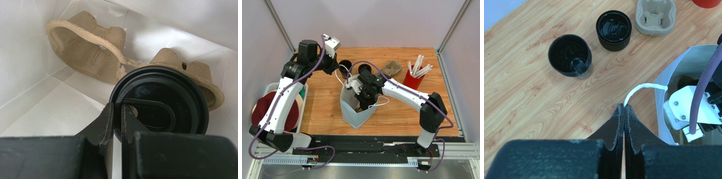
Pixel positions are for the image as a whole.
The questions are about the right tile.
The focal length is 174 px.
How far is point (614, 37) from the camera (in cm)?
44.8
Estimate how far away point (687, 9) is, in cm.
53.0
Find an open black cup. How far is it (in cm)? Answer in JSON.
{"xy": [570, 55], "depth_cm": 44.2}
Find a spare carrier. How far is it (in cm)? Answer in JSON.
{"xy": [656, 9], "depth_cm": 48.9}
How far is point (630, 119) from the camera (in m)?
0.104
